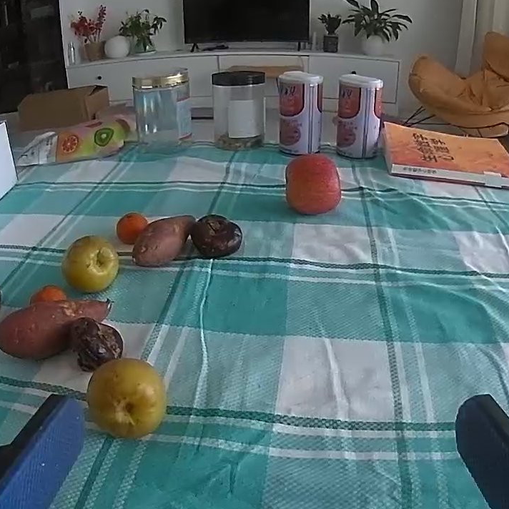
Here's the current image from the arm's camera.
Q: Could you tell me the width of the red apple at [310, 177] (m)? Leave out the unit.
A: 0.06
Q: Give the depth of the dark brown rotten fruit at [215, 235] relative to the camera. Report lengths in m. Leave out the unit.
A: 0.41
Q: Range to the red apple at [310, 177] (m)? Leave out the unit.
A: 0.45
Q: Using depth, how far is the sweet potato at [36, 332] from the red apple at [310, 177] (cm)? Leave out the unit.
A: 30
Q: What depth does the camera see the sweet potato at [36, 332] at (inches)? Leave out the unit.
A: 11
